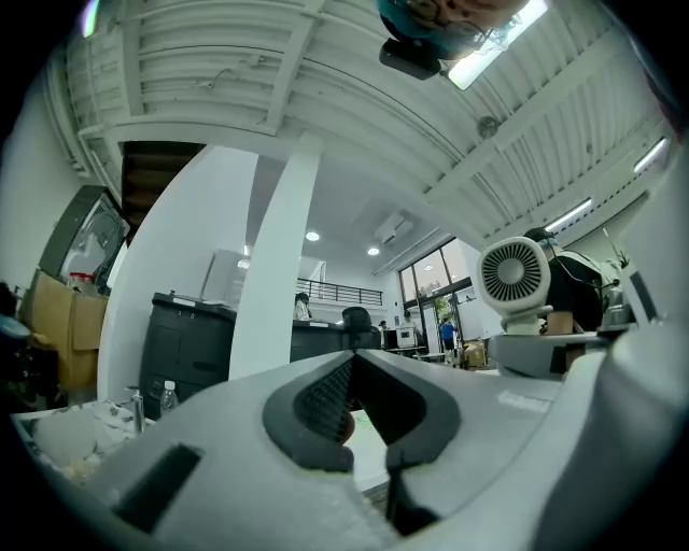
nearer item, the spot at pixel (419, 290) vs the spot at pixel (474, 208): spot at pixel (474, 208)
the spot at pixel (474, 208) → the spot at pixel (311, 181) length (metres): 2.37
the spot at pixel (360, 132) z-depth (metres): 1.27
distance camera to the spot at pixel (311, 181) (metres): 0.98
